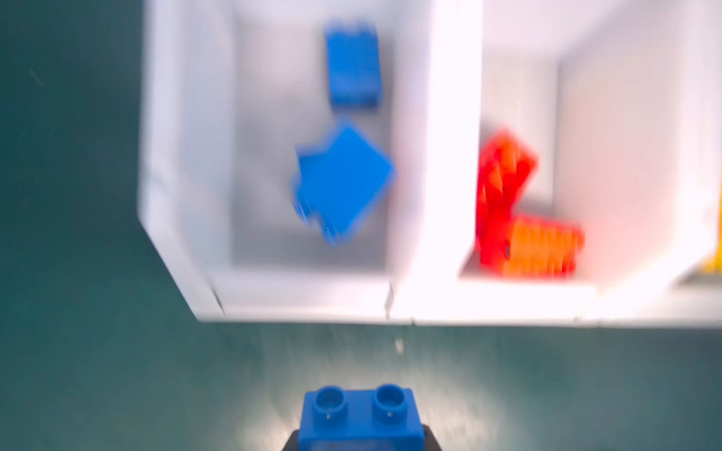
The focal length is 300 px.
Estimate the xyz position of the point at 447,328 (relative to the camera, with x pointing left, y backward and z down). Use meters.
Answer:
(-0.061, -0.207, 0.069)

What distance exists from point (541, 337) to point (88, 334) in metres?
0.30

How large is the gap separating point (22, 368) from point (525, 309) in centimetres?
30.2

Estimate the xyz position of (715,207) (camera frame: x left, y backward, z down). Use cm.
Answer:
(-17.0, -14.7, -0.8)

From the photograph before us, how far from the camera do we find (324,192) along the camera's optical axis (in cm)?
14.0

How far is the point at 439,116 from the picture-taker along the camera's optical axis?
135 millimetres

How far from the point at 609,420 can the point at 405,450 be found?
24.8cm

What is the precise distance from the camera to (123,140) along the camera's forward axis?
7.61 inches

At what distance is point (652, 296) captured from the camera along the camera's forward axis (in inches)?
6.60

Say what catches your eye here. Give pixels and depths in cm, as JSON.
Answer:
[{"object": "white containers", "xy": [437, 156], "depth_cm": 13.4}, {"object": "blue lego", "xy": [360, 425], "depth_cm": 7.1}]

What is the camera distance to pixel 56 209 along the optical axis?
7.29 inches

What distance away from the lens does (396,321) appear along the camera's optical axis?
20.3 cm

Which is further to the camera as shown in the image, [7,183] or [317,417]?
[7,183]

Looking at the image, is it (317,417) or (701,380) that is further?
(701,380)

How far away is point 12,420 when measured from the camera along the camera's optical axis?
0.17m

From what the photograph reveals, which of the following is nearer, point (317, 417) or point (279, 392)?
point (317, 417)

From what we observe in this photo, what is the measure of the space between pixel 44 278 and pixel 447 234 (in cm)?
23.7

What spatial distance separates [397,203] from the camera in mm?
180
